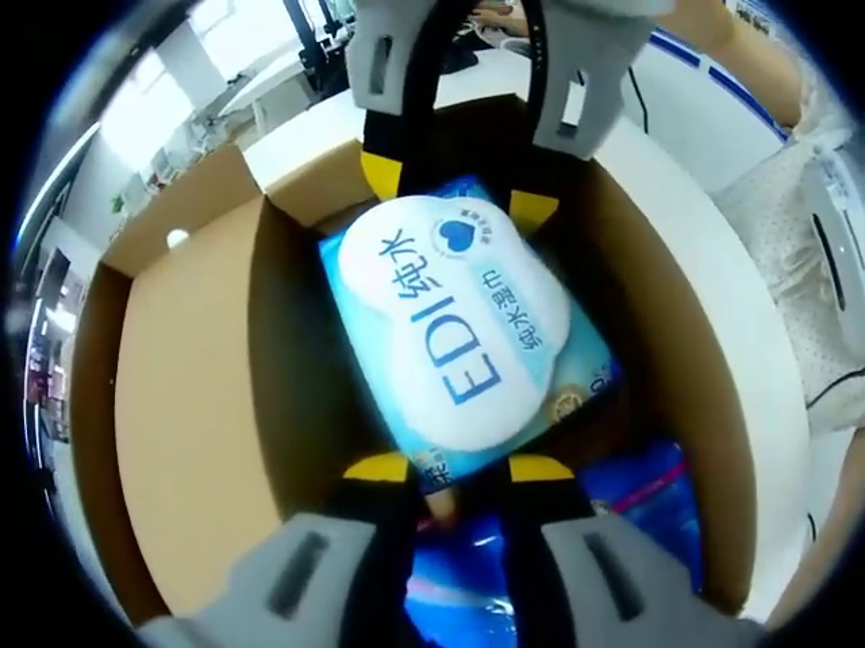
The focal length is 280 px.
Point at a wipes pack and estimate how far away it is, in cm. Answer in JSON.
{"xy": [479, 354], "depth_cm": 9.8}
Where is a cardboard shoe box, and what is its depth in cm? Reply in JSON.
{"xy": [220, 411], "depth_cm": 7.7}
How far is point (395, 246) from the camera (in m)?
0.110
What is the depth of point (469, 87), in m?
0.283
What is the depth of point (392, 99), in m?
0.078
